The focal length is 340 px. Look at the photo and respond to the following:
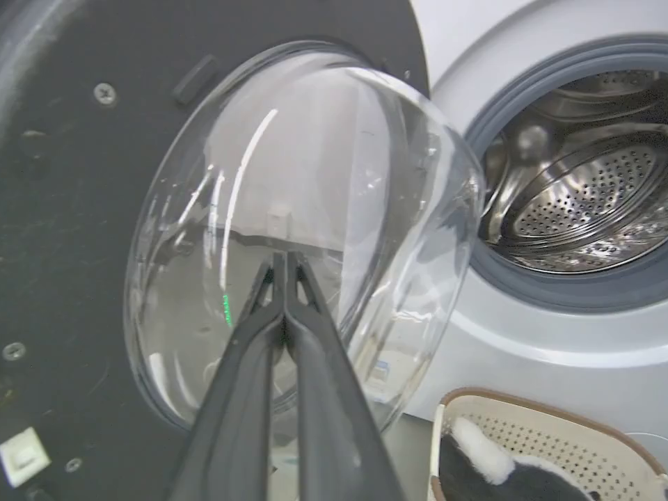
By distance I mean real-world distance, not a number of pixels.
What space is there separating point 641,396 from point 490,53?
20.16 inches

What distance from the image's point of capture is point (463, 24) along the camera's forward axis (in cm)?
36.9

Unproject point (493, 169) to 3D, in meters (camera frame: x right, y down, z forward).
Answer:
(0.344, -0.176, 0.776)

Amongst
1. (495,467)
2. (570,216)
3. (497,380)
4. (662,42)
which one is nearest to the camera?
(662,42)

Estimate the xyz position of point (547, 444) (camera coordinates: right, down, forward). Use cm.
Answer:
(33.1, 30.3, 56.4)

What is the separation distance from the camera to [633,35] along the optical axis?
352 mm

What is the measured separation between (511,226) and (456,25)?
0.56m

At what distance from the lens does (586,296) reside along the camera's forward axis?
0.49m

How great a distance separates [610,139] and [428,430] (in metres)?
0.63

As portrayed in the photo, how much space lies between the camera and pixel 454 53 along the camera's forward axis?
386mm

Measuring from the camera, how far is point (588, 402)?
1.765 ft

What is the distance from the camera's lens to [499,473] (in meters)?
0.49

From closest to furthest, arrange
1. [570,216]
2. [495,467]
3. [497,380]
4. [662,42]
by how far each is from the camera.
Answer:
[662,42] → [495,467] → [497,380] → [570,216]

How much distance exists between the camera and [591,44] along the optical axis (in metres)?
0.37

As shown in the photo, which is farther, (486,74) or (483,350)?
(483,350)

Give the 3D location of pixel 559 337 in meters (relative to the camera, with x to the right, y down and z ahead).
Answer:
(0.321, 0.125, 0.523)

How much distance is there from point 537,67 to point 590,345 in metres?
0.38

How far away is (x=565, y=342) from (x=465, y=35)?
1.430 ft

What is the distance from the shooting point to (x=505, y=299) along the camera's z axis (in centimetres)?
52.2

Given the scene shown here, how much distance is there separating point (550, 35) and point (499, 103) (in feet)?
0.26

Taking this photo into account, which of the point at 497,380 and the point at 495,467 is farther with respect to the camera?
the point at 497,380

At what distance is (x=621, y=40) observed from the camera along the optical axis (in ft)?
1.17

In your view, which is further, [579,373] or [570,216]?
[570,216]
